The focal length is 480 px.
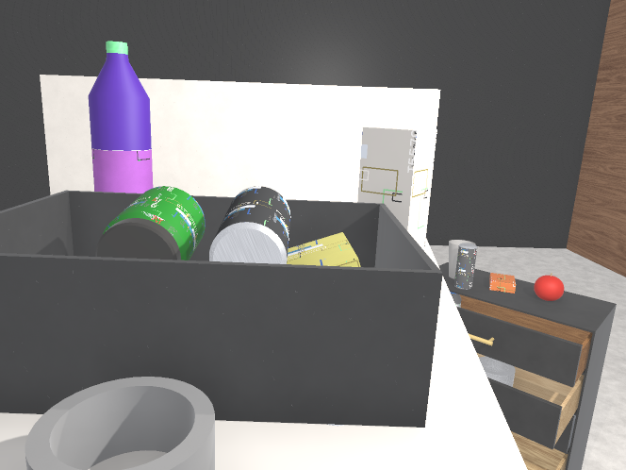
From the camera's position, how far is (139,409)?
0.31m

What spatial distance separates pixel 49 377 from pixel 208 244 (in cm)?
26.4

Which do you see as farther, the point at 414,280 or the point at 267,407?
the point at 267,407

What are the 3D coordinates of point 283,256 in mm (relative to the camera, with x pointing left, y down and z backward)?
(25, 18, -405)

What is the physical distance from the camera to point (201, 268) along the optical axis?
1.063 feet

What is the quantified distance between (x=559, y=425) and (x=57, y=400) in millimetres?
1139

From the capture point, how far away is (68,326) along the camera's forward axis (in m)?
0.33

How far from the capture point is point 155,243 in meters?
0.41

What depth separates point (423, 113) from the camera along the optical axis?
0.97m

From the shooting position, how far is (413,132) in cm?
56.5

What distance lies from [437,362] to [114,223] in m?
0.32

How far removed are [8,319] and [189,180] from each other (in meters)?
0.75

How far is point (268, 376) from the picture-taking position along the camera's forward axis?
34.4 cm

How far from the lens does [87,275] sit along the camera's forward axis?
1.064ft

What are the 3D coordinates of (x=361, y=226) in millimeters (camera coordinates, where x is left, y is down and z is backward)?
(-58, -11, -579)

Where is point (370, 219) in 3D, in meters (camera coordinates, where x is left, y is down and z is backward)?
(-0.068, -0.019, -0.577)

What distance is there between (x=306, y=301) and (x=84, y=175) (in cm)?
93.3

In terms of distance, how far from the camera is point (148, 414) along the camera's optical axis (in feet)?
1.02

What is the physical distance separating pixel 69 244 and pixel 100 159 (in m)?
0.20
